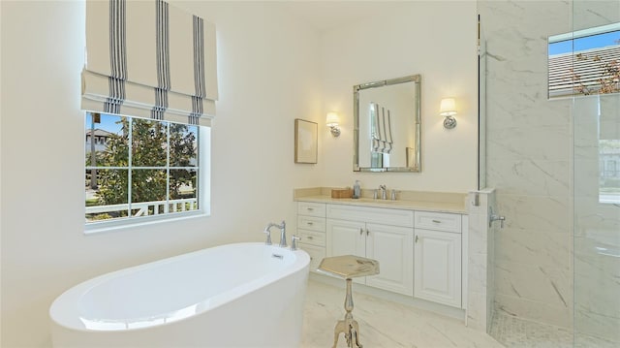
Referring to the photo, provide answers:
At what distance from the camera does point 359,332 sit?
7.88 ft

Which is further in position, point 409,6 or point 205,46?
point 409,6

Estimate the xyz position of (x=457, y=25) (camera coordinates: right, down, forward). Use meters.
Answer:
(1.41, -1.42, 3.06)

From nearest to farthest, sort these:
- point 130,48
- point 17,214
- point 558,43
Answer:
point 17,214 → point 130,48 → point 558,43

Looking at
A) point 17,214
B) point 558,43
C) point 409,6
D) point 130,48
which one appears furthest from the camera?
point 409,6

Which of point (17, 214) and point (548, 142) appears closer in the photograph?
point (17, 214)

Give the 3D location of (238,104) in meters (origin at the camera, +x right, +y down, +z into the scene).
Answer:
(-0.66, -0.64, 2.96)

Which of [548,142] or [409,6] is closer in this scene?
[548,142]

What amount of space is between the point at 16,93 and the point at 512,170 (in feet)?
11.3

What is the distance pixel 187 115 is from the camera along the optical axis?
8.08 feet

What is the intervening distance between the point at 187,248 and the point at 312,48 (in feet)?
8.91

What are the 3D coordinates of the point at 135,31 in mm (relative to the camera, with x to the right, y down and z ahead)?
(-1157, -942, 2117)

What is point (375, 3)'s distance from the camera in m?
3.36

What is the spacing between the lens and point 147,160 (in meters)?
2.48

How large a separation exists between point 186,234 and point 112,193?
1.97 feet

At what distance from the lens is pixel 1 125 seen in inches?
65.4

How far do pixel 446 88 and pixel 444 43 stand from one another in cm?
45

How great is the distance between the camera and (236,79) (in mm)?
2934

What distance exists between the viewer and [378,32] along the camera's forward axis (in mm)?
3578

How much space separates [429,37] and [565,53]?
116 cm

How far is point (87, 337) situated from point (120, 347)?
126 millimetres

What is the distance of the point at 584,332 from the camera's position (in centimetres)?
182

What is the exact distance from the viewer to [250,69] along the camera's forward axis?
3.07m
